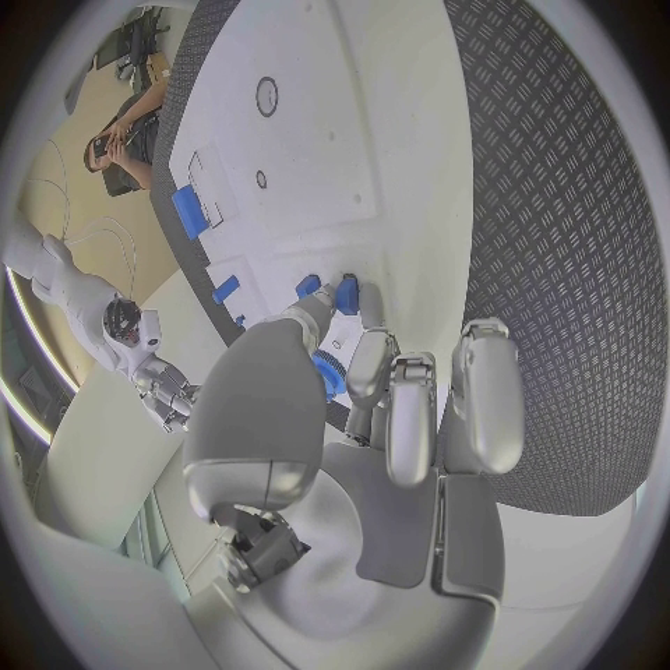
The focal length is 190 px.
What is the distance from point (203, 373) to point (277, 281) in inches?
61.44

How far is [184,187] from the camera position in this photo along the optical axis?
0.174 m

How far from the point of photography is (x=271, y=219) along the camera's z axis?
14.1 centimetres

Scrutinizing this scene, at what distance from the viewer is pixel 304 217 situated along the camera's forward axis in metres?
0.121

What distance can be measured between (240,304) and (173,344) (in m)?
1.364

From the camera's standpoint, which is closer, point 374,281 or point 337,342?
point 374,281

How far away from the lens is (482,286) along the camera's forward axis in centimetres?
9.3

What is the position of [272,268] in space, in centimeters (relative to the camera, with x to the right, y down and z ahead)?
(-6.6, -5.7, 18.3)

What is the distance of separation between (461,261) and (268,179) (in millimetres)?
137

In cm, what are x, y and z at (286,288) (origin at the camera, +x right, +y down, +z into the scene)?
(-5.2, -4.1, 18.8)

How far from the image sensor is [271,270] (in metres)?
0.186

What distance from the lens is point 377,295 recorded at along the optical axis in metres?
0.126

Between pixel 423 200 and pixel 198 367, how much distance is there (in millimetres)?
1698

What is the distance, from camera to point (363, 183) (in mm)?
89

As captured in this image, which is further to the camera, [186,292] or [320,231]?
[186,292]

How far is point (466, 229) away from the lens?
0.255 feet

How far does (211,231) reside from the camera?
22.4cm

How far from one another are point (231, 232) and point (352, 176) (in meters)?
0.174

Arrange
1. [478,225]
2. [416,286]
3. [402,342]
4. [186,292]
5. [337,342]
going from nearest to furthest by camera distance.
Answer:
[478,225] → [416,286] → [402,342] → [337,342] → [186,292]

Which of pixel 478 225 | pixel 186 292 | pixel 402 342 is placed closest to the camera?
pixel 478 225

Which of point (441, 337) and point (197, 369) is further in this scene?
point (197, 369)

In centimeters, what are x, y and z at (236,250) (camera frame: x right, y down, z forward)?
(-12.6, -8.7, 20.9)

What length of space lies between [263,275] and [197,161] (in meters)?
0.123
